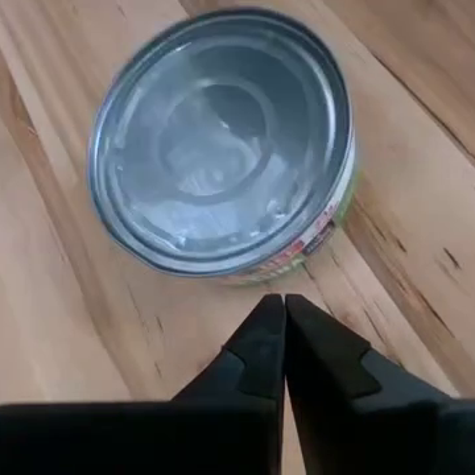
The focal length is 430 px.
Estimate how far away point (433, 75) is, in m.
0.143
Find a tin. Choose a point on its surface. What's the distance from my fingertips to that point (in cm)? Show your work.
Where the fingertips would meet: at (286, 312), depth ≈ 10.9 cm
Tin: at (222, 143), depth ≈ 12.6 cm
Forward = object depth − fingertip depth = 12.6 − 10.9 = 1.7 cm
Right of the fingertips ≈ -1.7 cm
Down from the fingertips ≈ -4.7 cm
Total distance = √(forward² + right² + down²) = √(1.7² + (-1.7)² + (-4.7)²) = 5.3 cm
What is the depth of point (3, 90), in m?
0.211
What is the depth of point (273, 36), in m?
0.119
